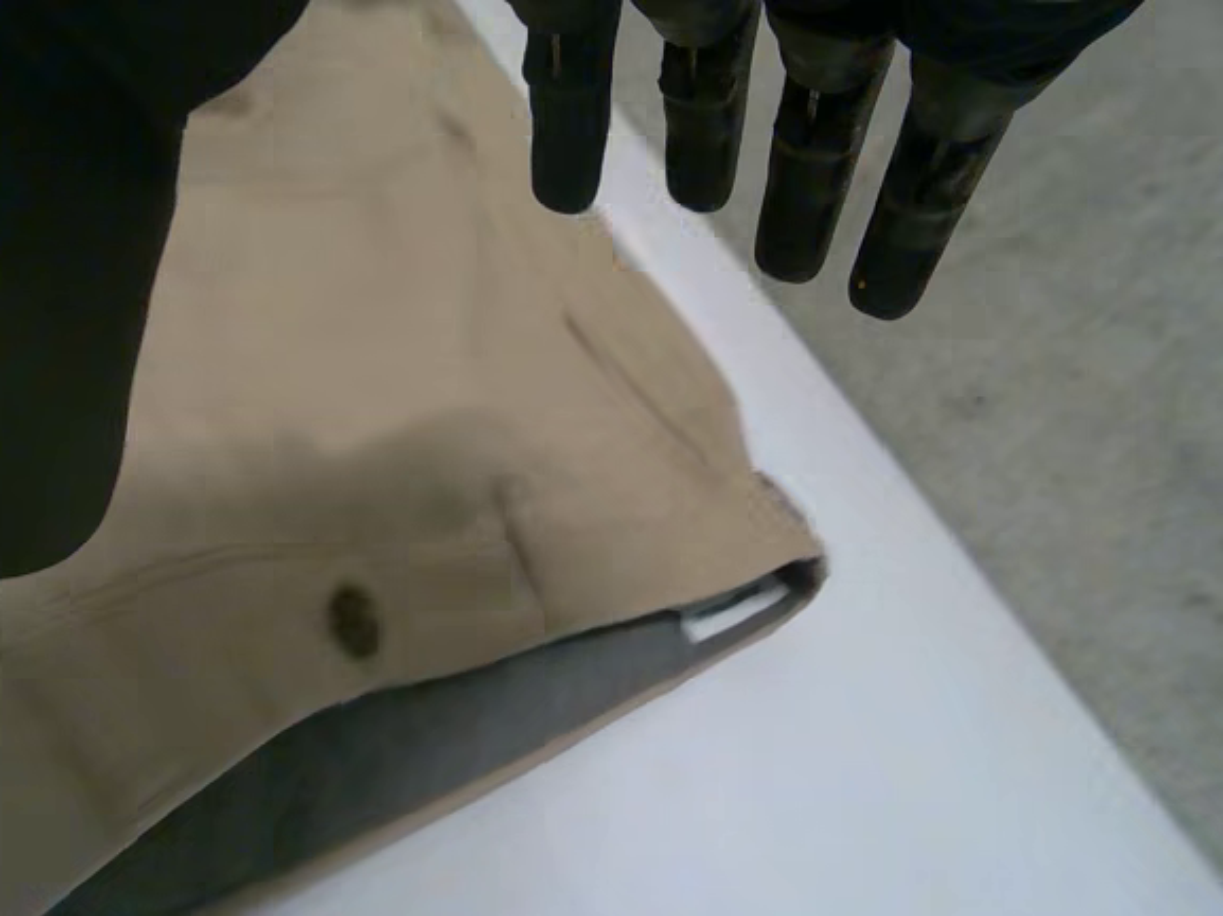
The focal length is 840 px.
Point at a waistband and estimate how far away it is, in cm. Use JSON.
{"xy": [397, 724], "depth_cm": 22.7}
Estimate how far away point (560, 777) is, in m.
0.252
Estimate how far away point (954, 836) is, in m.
0.380
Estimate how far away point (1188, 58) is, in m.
0.537
